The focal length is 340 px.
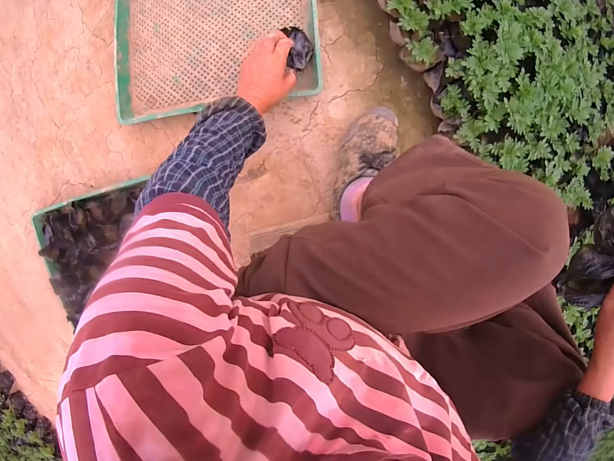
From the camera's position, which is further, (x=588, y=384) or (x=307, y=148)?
(x=307, y=148)

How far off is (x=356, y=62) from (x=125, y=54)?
0.48m

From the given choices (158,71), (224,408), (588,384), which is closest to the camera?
(224,408)

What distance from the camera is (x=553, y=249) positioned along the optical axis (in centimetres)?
22.0

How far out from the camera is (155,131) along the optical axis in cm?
64.7

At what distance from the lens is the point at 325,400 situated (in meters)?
0.19

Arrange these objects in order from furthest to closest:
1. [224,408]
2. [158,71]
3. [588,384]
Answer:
[158,71], [588,384], [224,408]

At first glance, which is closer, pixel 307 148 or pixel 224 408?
pixel 224 408

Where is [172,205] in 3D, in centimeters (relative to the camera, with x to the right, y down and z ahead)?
(-12.0, -2.2, 28.3)

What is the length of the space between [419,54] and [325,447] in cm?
60.6

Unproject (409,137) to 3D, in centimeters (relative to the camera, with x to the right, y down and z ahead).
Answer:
(21.0, -19.2, 65.3)

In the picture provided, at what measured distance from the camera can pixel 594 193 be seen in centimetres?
64.8

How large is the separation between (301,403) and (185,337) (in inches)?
3.02

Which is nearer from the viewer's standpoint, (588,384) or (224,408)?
(224,408)

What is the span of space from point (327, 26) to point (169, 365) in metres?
0.66

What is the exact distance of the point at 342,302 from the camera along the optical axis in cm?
31.2

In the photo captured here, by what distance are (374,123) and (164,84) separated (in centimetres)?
43.4

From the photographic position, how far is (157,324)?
16.2 centimetres

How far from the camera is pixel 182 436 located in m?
0.13

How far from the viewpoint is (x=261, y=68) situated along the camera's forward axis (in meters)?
0.49

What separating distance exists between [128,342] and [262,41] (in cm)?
51.0

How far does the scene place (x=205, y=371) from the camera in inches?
6.15

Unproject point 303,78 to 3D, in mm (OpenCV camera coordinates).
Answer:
(-9, -295, 606)
